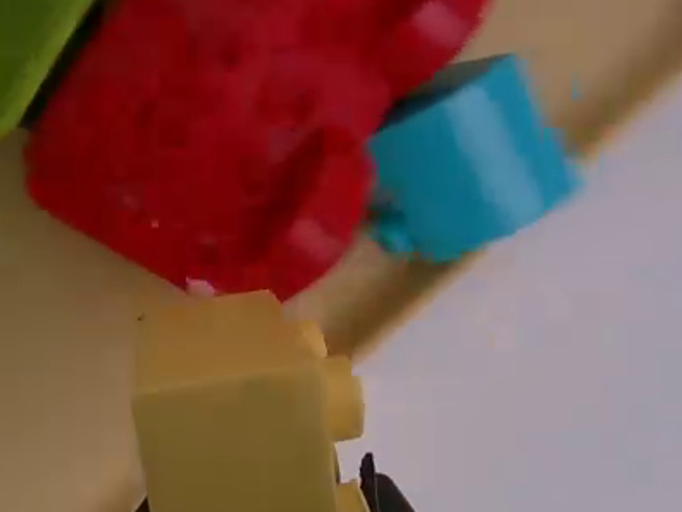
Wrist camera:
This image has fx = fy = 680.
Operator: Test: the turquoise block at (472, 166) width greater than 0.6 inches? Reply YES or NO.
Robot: YES
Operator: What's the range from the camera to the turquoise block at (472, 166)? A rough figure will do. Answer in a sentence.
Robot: The camera sees the turquoise block at (472, 166) at a depth of 5 inches.
